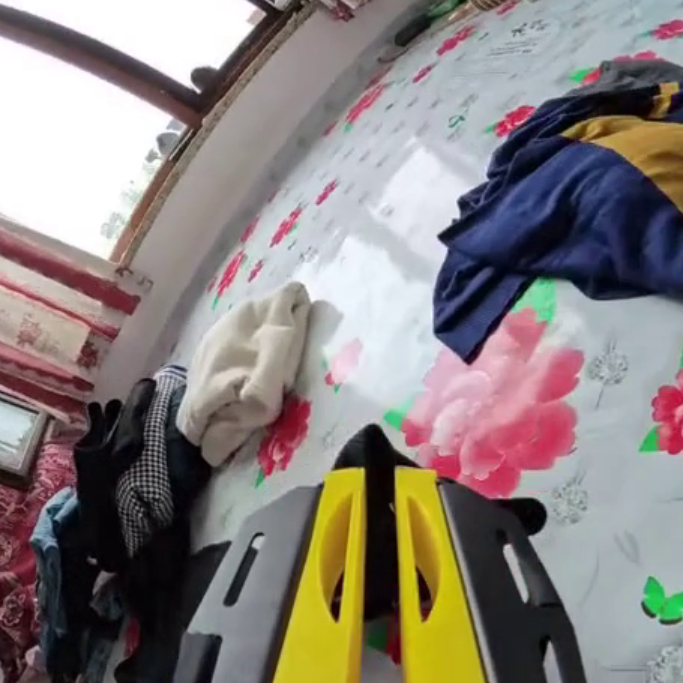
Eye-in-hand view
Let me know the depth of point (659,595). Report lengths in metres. ~0.193 metres.
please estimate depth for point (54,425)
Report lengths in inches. ~84.8 inches.
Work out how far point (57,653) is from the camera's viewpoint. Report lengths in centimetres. ~93.5 centimetres.
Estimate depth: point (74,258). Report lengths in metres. ~1.729 metres.
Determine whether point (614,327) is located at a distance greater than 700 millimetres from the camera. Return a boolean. False
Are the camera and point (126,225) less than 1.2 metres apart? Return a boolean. False
